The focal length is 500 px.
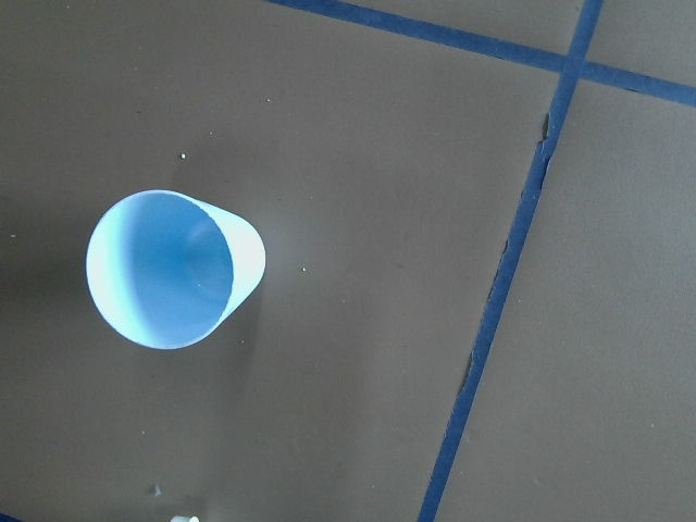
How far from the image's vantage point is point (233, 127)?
0.31m

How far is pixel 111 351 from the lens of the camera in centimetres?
33.2

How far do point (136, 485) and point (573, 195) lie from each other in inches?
13.17

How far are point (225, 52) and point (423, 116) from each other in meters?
0.13

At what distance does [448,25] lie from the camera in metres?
0.29

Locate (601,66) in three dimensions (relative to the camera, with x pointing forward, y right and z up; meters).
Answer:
(0.280, 0.141, 0.107)

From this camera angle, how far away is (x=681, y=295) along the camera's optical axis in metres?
0.28

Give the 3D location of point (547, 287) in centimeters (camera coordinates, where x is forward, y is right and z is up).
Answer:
(29.3, 11.6, -1.7)

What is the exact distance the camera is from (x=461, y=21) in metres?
0.29

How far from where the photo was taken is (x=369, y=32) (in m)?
0.29

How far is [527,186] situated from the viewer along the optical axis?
0.952 ft

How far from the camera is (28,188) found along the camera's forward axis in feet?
1.08

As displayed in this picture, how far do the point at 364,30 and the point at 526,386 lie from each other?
0.23m

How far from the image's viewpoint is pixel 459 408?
306 millimetres

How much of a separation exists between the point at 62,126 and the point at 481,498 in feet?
1.16

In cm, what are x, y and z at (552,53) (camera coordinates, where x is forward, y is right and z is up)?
(28.2, 11.4, 11.6)

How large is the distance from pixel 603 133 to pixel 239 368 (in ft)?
0.85

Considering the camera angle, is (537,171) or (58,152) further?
(58,152)

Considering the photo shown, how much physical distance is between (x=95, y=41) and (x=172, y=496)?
0.981 ft

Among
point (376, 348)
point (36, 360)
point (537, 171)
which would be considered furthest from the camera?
point (36, 360)

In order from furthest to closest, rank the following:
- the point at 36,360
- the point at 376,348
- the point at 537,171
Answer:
the point at 36,360
the point at 376,348
the point at 537,171

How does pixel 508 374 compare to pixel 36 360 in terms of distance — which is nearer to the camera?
pixel 508 374
